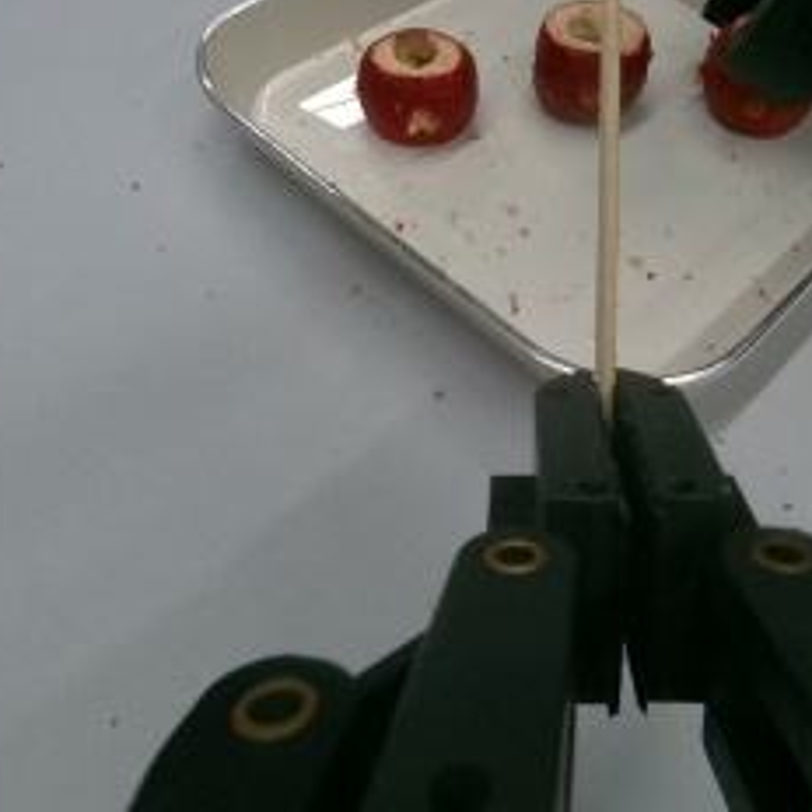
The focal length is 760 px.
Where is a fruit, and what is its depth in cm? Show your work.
Position in the image: (418, 85)
Opposite edges: (358, 87), (477, 87)
Size in the image = 477 - 358 = 119 px
Actual size ≈ 2.8 cm
Depth = focal length · actual size / size in the image = 760 · 2.8 / 119 = 17.9 cm
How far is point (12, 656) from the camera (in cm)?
12.1
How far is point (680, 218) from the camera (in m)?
0.182
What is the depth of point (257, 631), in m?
0.126
